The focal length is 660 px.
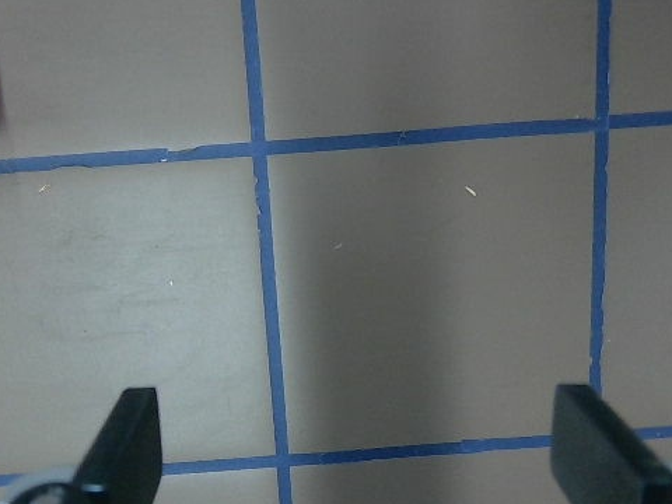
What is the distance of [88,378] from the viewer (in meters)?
0.483

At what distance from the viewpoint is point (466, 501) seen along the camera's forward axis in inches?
20.53

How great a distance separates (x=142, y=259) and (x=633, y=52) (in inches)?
14.59

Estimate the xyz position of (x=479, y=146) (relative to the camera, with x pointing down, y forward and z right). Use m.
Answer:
(-0.074, 0.461, 0.100)

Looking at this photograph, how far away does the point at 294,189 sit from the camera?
0.460 meters

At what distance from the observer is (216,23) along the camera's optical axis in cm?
43.3

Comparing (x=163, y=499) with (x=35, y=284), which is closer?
(x=35, y=284)

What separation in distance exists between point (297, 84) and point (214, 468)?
0.294 metres

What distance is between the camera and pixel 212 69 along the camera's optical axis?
0.440m

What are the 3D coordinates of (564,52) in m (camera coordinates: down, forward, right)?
(-0.136, 0.450, 0.156)

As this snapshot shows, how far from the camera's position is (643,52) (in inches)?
17.85

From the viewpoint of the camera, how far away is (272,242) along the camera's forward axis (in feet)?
1.535

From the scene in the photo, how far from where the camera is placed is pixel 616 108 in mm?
460

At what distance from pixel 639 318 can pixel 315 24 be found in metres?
0.317

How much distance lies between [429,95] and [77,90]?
240mm

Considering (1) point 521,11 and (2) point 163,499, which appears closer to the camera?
(1) point 521,11

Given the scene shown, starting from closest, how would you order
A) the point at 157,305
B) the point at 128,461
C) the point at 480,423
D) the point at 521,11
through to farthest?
1. the point at 128,461
2. the point at 521,11
3. the point at 157,305
4. the point at 480,423

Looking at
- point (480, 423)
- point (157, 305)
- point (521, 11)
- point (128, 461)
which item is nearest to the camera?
point (128, 461)

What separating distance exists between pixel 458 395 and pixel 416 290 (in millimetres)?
89

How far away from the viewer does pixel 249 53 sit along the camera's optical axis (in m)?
0.439

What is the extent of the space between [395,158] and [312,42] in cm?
9.7

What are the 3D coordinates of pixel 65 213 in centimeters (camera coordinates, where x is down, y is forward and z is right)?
(-2.7, 45.5, -19.1)

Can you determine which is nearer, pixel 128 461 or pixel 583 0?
pixel 128 461
